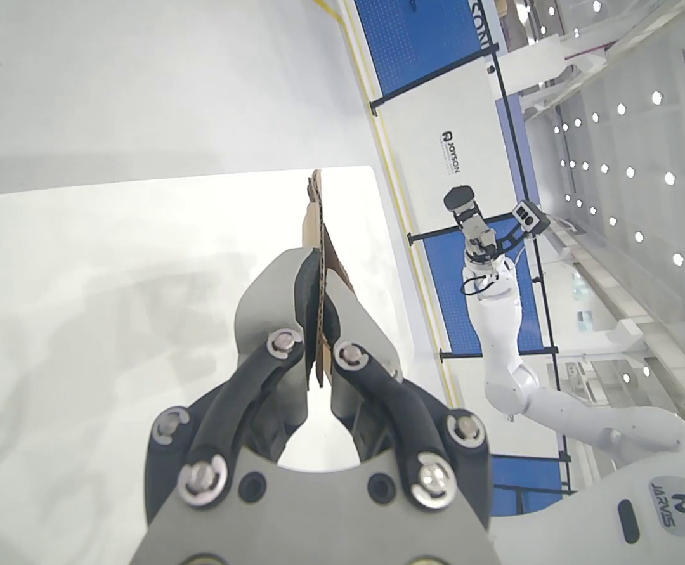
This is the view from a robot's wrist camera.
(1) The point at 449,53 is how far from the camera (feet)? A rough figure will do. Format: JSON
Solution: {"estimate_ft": 9}
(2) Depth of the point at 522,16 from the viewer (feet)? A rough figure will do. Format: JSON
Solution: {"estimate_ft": 12}
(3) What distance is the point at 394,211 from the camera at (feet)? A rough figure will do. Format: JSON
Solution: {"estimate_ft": 10}
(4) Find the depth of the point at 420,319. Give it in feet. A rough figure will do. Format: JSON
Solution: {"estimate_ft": 11}
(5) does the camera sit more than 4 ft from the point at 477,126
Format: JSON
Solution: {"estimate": true}
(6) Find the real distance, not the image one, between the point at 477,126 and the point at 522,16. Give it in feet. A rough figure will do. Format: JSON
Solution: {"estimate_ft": 8}
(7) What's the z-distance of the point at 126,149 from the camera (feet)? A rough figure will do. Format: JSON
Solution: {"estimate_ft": 3}
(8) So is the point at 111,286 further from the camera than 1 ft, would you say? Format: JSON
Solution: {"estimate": false}
